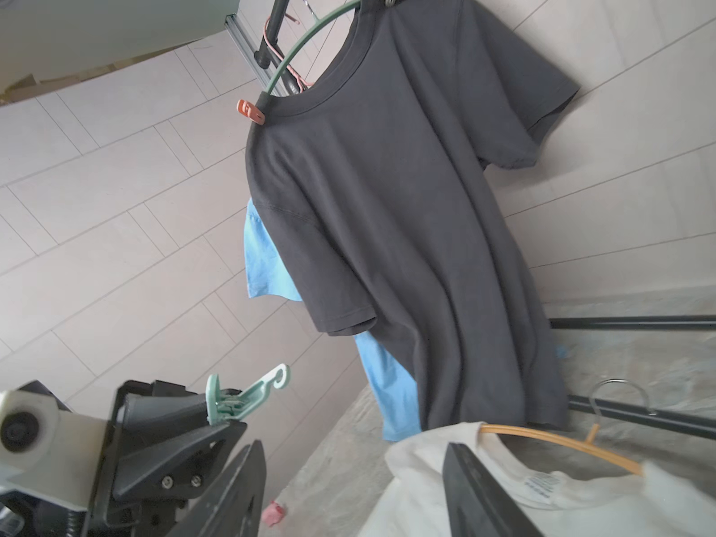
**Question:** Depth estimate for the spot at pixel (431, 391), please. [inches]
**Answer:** 19.8 in.

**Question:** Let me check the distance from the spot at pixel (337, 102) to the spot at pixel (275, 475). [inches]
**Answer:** 30.4 in.

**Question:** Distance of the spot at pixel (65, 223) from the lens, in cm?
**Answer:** 59.6 cm.

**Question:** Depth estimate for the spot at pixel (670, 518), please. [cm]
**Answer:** 20.6 cm.

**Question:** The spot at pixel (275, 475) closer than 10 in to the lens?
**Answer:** No.

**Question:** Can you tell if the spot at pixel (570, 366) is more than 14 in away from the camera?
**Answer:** Yes.

